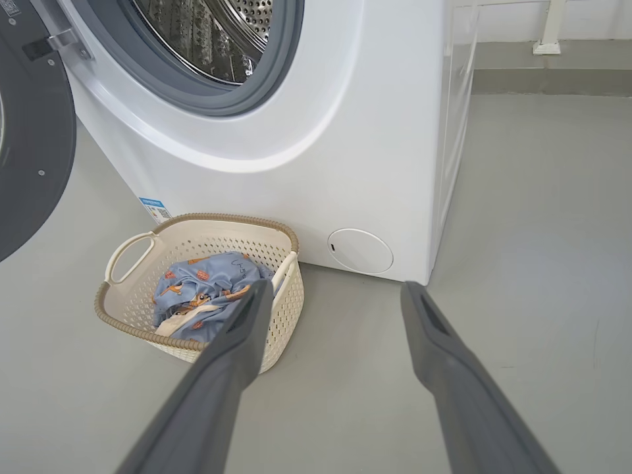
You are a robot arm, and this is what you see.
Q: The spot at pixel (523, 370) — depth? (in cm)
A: 37.8
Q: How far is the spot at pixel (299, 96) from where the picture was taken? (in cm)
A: 36.0
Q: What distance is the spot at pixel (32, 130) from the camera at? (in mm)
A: 417
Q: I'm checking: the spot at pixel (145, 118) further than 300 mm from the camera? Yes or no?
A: Yes
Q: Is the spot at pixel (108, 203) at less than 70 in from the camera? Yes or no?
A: Yes
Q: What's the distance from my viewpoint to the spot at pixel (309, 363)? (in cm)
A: 45.6
